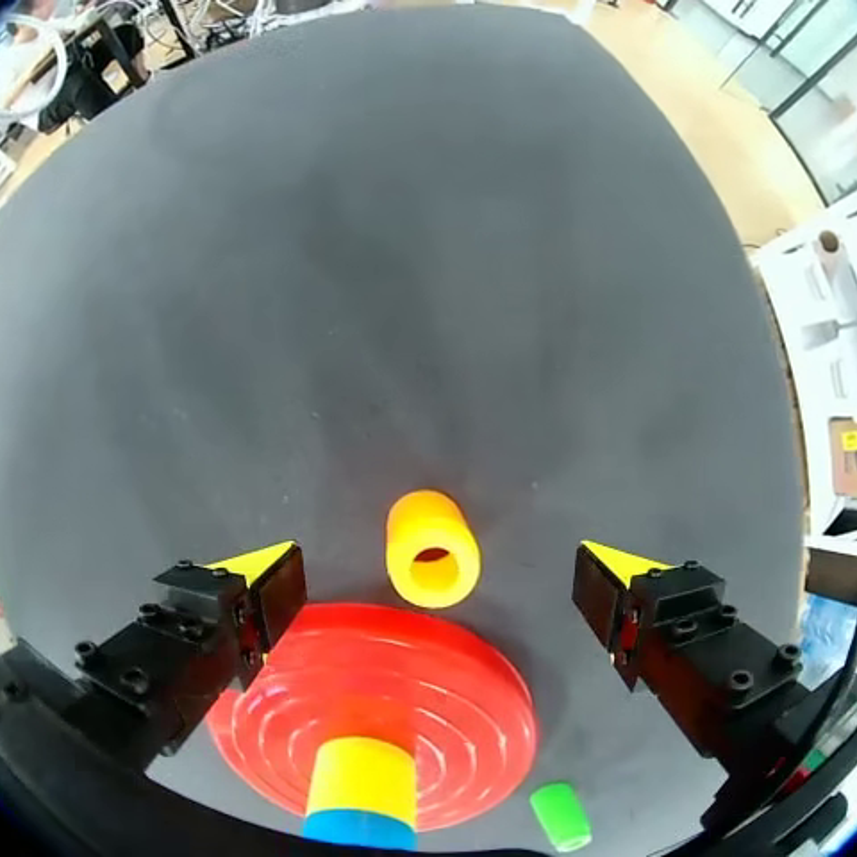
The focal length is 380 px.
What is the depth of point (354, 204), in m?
0.161
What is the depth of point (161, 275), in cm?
14.7
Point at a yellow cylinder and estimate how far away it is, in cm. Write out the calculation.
Pixel: (432, 549)
Opposite edges: (386, 549), (477, 549)
Apparent size = 477 − 386 = 91 px
Actual size ≈ 2.7 cm
Distance from the camera = focal length × actual size ÷ apparent size = 380 × 2.7 ÷ 91 = 11.3 cm
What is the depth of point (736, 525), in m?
0.175
